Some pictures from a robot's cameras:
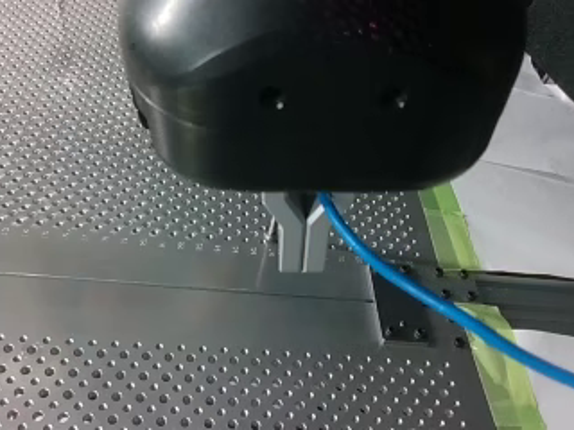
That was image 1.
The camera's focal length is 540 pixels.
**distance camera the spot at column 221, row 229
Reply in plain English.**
The range from the camera to the spot at column 221, row 229 is 610 millimeters.

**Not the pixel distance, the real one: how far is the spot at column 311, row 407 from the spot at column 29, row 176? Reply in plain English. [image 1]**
The estimated distance from the spot at column 29, row 176 to the spot at column 311, row 407 is 403 millimeters.

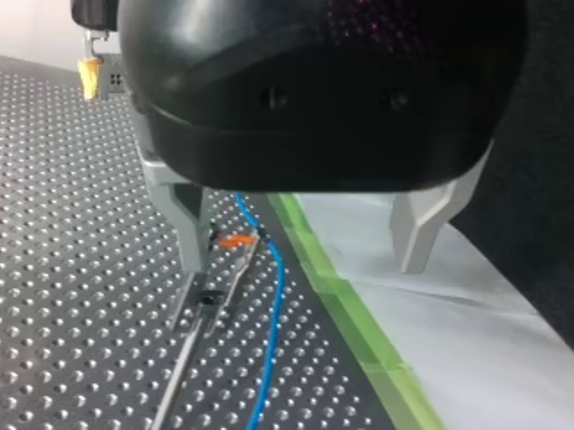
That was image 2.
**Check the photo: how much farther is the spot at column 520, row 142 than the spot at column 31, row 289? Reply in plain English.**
The front-to-back separation from the spot at column 31, row 289 back to the spot at column 520, row 142 is 406 millimeters.

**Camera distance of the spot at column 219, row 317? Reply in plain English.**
The range from the camera to the spot at column 219, row 317 is 277 millimeters.

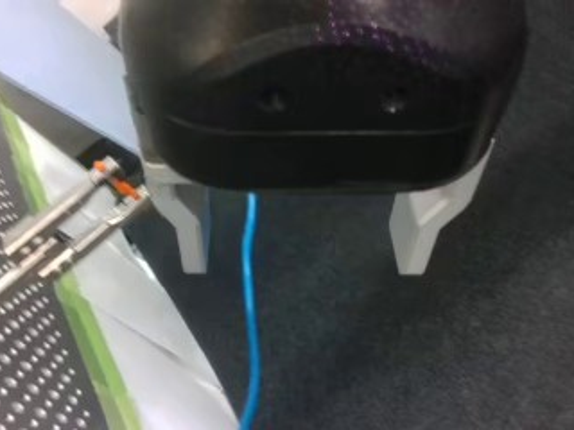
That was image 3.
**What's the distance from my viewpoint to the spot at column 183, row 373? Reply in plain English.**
From the viewpoint of this photo, the spot at column 183, row 373 is 662 millimeters away.

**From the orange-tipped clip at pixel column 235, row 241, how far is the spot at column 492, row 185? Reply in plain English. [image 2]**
distance from the orange-tipped clip at pixel column 235, row 241 to the spot at column 492, row 185 is roughly 676 millimeters

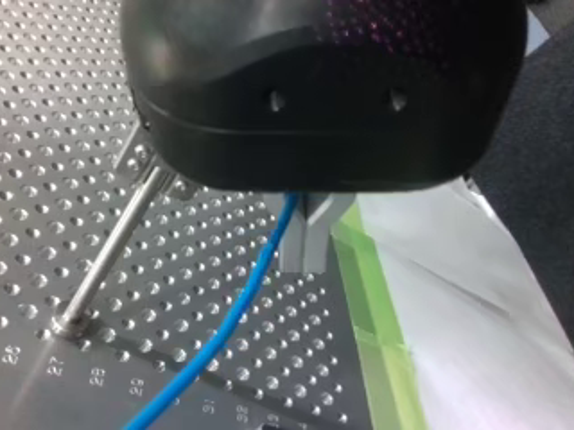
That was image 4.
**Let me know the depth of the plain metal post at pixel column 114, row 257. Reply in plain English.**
The camera's distance to the plain metal post at pixel column 114, row 257 comes out to 236 millimeters.

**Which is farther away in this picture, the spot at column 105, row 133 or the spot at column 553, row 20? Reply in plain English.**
Looking at the spot at column 105, row 133 and the spot at column 553, row 20, the one further back is the spot at column 553, row 20.

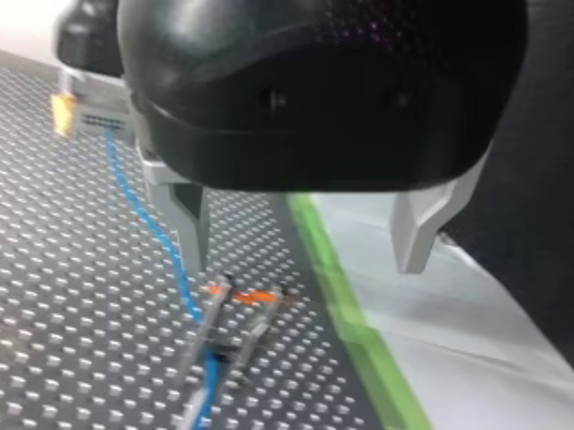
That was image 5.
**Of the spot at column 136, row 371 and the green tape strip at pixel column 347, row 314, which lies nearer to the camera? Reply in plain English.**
Of the spot at column 136, row 371 and the green tape strip at pixel column 347, row 314, the shallower in depth is the spot at column 136, row 371.

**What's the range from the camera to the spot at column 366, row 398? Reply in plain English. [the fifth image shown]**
The depth of the spot at column 366, row 398 is 451 millimeters.

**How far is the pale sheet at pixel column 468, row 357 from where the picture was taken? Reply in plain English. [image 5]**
From the lens, the pale sheet at pixel column 468, row 357 is about 581 millimeters away.

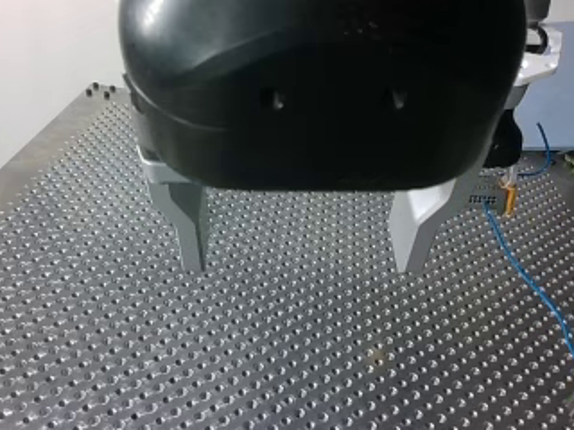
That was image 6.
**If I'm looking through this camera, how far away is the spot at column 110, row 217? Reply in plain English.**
From the lens, the spot at column 110, row 217 is about 639 millimeters away.

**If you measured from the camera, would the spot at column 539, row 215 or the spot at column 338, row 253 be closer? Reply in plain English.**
Of the spot at column 338, row 253 and the spot at column 539, row 215, the one nearer the lens is the spot at column 338, row 253.

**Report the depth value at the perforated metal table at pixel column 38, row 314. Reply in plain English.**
The perforated metal table at pixel column 38, row 314 is at a depth of 501 millimeters.

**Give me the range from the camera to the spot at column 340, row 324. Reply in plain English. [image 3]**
The camera's distance to the spot at column 340, row 324 comes out to 789 millimeters.

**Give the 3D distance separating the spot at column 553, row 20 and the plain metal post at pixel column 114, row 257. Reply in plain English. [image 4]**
The 3D distance between the spot at column 553, row 20 and the plain metal post at pixel column 114, row 257 comes to 1179 millimeters.

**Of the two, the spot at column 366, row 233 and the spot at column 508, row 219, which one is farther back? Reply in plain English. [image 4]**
Between the spot at column 366, row 233 and the spot at column 508, row 219, the greater distance from the camera belongs to the spot at column 508, row 219.

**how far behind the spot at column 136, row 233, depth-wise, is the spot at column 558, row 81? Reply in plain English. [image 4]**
The distance from the camera to the spot at column 558, row 81 exceeds that to the spot at column 136, row 233 by 463 millimeters.

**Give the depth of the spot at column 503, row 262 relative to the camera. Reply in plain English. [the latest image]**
Along the camera's viewing axis, the spot at column 503, row 262 is 668 millimeters out.

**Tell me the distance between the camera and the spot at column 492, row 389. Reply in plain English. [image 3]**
Relative to the camera, the spot at column 492, row 389 sits at a depth of 647 millimeters.

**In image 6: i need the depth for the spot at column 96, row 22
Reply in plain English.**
The distance between the lens and the spot at column 96, row 22 is 1348 millimeters.

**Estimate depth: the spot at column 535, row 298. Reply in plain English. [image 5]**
Along the camera's viewing axis, the spot at column 535, row 298 is 773 millimeters out.

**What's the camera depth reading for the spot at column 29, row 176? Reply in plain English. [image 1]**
The spot at column 29, row 176 sits 613 millimeters from the camera.

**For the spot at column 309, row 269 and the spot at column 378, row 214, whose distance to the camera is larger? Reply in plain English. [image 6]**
Seen from the camera, of the spot at column 309, row 269 and the spot at column 378, row 214 the further one is the spot at column 378, row 214.

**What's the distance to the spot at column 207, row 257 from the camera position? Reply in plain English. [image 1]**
The camera's distance to the spot at column 207, row 257 comes out to 580 millimeters.

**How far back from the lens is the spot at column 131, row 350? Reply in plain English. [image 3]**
Looking through the camera, the spot at column 131, row 350 is about 562 millimeters away.

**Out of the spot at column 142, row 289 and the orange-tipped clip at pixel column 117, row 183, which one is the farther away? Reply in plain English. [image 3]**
Of the spot at column 142, row 289 and the orange-tipped clip at pixel column 117, row 183, the one with the larger depth is the spot at column 142, row 289.

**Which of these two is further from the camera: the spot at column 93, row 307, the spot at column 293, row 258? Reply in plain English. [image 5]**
Ranking the spot at column 93, row 307 and the spot at column 293, row 258 by depth, the farther comes out as the spot at column 293, row 258.

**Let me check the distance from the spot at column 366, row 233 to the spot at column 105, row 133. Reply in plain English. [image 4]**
The spot at column 366, row 233 and the spot at column 105, row 133 are 246 millimeters apart.

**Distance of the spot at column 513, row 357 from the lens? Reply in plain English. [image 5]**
Along the camera's viewing axis, the spot at column 513, row 357 is 630 millimeters out.

